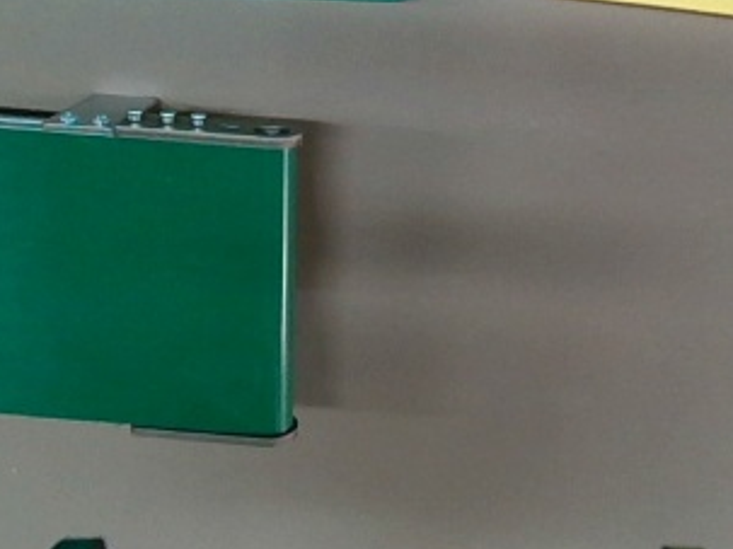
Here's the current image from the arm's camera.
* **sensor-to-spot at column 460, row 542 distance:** 0.578 meters
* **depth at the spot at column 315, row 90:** 0.477 meters
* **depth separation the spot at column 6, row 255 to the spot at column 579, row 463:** 0.089 meters
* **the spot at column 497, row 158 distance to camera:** 0.479 meters
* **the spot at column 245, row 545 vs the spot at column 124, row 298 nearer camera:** The spot at column 124, row 298
